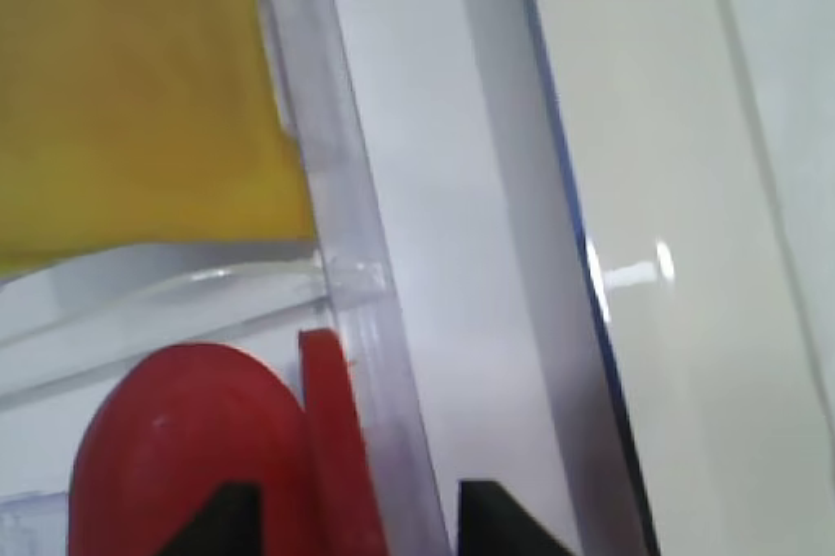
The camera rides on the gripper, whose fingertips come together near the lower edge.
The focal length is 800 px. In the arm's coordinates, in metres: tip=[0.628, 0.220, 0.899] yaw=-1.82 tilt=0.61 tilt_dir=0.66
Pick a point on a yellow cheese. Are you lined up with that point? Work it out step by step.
Yellow cheese: at (92, 121)
Going straight down, the gripper lands at: (516, 466)
Offset right in the picture ≈ -0.072 m
Offset up in the picture ≈ 0.077 m
Picture right, in the arm's axes = (cos(yaw), sin(yaw)) = (cos(-1.82), sin(-1.82)) = (-0.247, -0.969)
Picture up, in the arm's axes = (-sin(yaw), cos(yaw)) = (0.969, -0.247)
Move = offset right * picture right + offset up * picture up = -0.072 * (-0.247, -0.969) + 0.077 * (0.969, -0.247) = (0.092, 0.051) m
New position = tip + move = (0.628, 0.220) + (0.092, 0.051) = (0.720, 0.271) m
Distance to move = sqrt(0.092^2 + 0.051^2) = 0.105 m
Lined up (within 0.02 m)? 0.105 >= 0.02, so no
